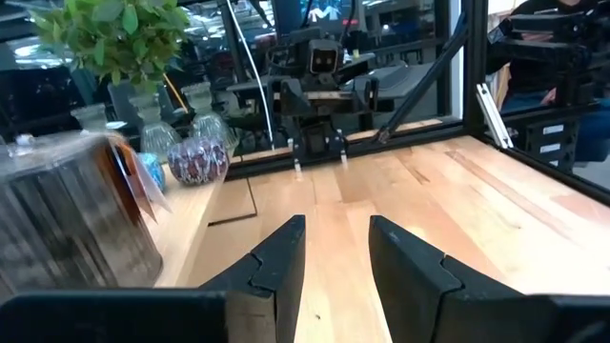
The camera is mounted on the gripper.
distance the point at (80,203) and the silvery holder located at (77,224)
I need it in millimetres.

10

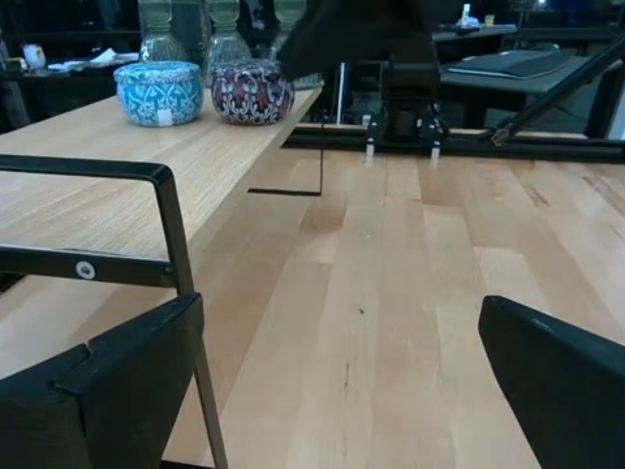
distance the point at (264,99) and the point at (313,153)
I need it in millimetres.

425

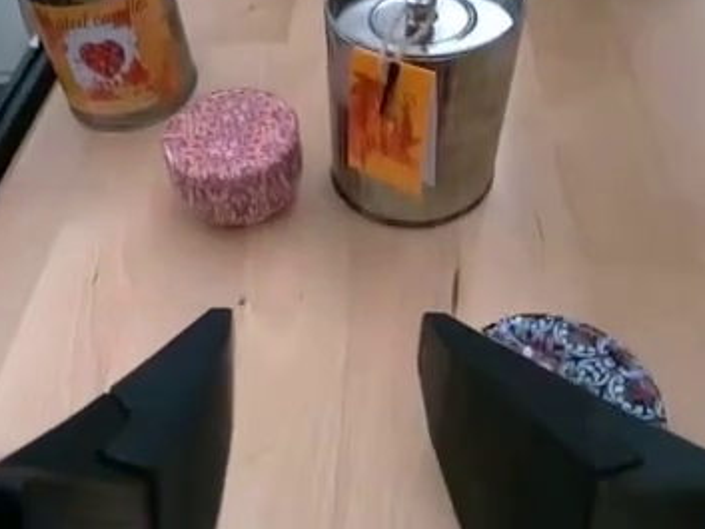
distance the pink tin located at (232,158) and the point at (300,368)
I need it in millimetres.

92

